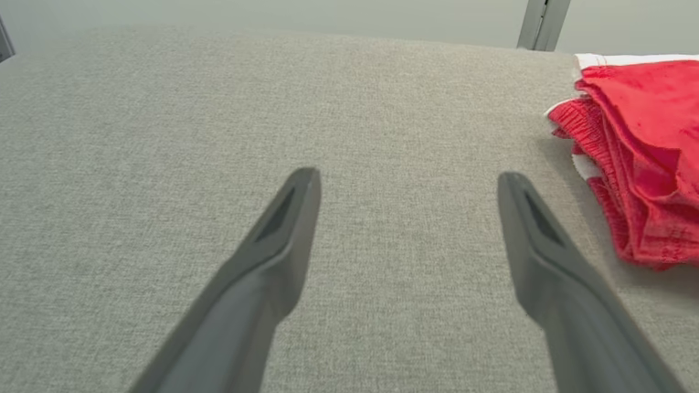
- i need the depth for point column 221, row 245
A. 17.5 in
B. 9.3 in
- B. 9.3 in
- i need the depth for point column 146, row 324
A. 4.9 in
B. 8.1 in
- B. 8.1 in
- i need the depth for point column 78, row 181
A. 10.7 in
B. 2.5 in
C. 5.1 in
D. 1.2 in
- A. 10.7 in
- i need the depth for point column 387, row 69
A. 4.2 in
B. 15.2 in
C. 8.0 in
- B. 15.2 in
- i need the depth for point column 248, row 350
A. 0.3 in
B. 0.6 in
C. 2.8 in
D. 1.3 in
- C. 2.8 in
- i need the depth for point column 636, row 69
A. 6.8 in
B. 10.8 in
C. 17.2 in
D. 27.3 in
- B. 10.8 in
